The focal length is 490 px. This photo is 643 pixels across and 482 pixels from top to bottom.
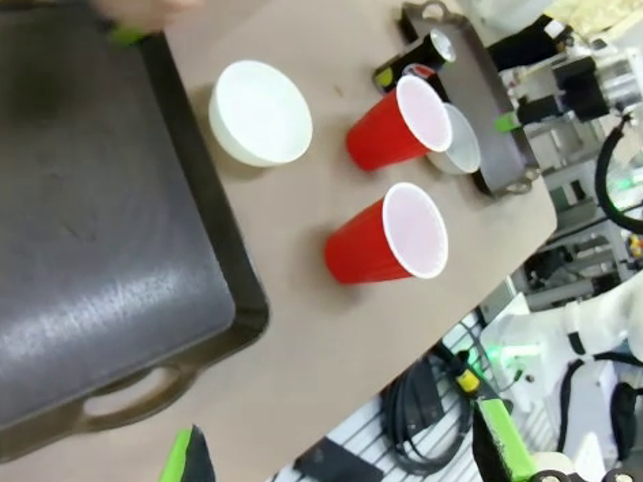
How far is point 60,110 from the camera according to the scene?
1.276 feet

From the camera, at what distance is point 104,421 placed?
0.350 m

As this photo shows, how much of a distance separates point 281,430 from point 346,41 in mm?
612

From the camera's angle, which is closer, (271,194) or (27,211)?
(27,211)

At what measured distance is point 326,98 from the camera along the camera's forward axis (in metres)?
0.700

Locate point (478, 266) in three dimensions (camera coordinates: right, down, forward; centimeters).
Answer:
(27.4, 4.4, 83.0)

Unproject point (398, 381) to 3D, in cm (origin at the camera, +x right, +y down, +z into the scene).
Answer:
(12.6, 22.9, 77.5)

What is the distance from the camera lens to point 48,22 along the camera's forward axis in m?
0.391

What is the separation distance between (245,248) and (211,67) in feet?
0.761

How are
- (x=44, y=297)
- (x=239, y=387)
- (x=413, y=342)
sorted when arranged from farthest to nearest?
(x=413, y=342), (x=239, y=387), (x=44, y=297)

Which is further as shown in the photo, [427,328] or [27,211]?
[427,328]

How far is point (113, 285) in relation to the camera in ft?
1.294

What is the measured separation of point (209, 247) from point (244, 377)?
0.135 metres

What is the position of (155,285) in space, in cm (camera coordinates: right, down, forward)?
(-14.8, 4.0, 42.4)

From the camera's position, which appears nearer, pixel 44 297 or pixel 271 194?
pixel 44 297

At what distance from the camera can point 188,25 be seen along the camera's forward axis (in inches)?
20.76

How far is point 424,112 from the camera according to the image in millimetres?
596

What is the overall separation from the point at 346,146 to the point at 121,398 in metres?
0.448

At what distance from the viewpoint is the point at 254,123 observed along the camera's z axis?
49.2cm

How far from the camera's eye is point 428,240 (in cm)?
53.5

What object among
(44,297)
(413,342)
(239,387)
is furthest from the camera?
(413,342)

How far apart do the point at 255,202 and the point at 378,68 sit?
40.0 cm

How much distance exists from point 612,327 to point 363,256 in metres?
0.735
